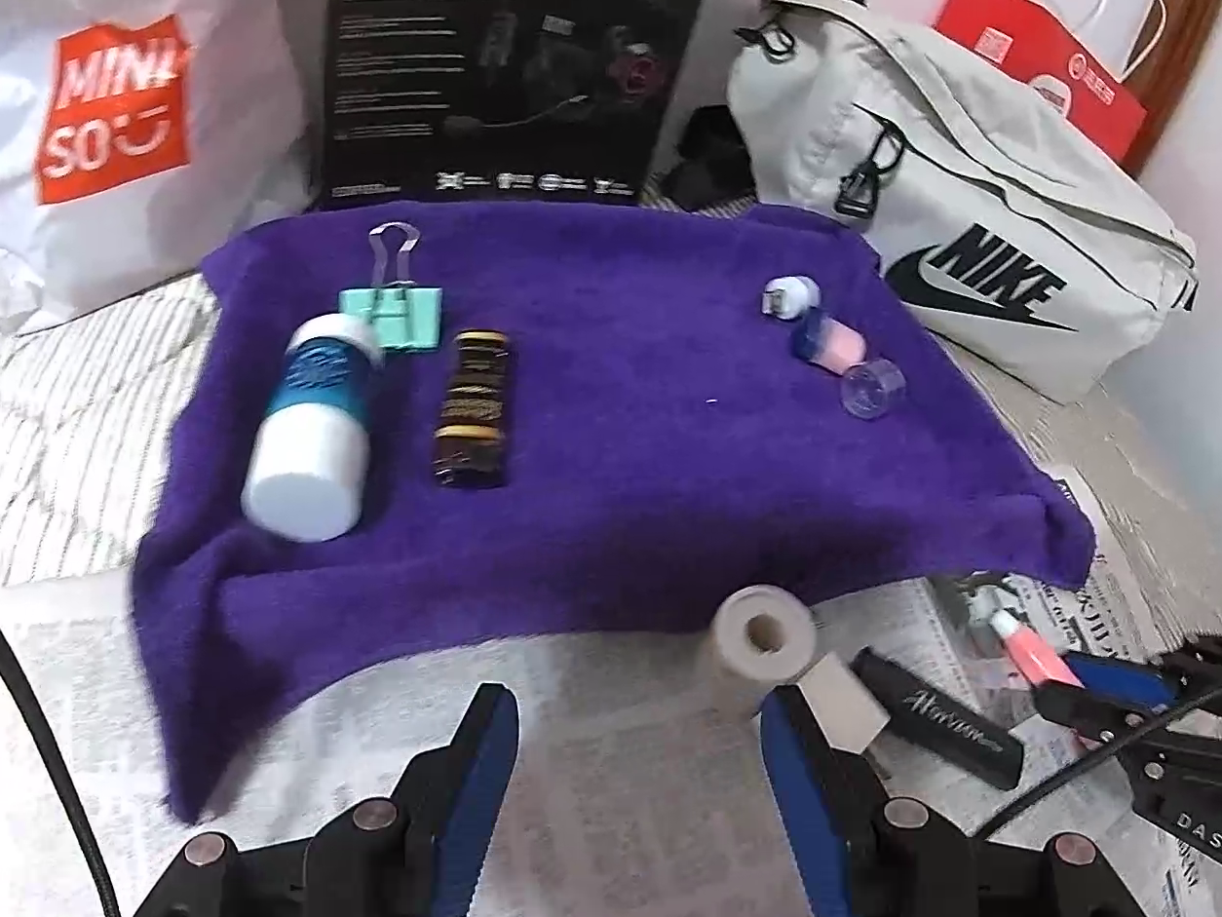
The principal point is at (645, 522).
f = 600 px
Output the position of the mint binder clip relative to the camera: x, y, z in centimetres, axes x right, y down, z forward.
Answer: -10.3, -9.5, 21.8
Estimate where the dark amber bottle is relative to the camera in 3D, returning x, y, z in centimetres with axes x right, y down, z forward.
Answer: -5.8, -4.5, 20.1
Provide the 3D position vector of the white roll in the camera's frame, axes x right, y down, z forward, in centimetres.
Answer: 3.5, 2.6, 16.7
